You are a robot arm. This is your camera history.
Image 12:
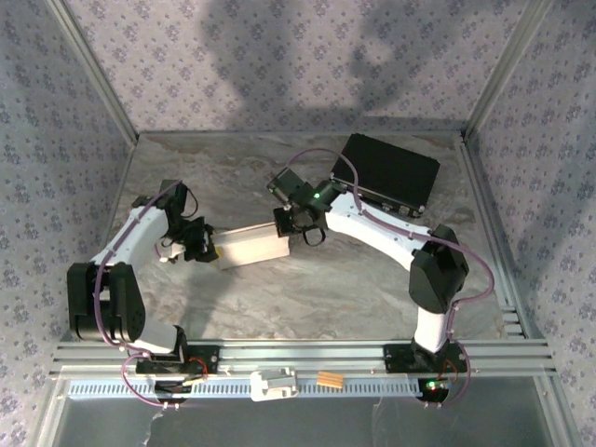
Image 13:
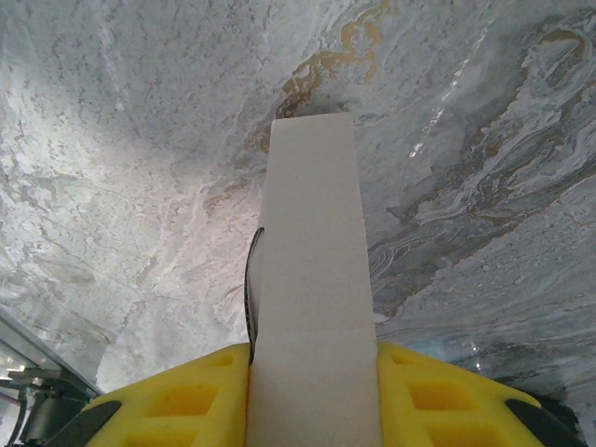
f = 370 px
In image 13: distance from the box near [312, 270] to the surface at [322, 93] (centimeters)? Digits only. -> 6.9
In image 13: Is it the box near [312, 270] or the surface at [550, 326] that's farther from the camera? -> surface at [550, 326]
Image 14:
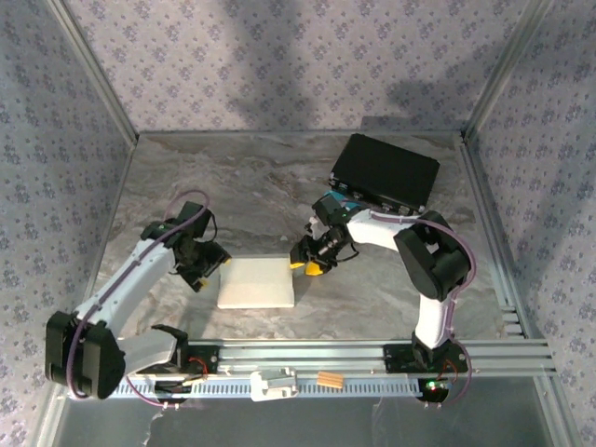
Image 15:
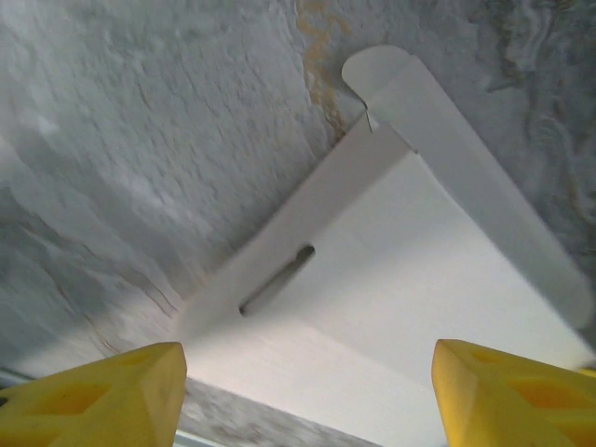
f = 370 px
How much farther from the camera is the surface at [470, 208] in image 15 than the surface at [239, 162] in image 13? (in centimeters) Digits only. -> 3.6
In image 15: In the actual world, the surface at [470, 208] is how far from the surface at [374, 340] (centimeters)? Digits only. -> 8.8
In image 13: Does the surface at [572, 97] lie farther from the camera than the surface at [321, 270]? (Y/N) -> Y
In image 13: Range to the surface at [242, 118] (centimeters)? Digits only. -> 13.7
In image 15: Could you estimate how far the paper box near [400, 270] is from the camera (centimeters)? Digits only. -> 13.6
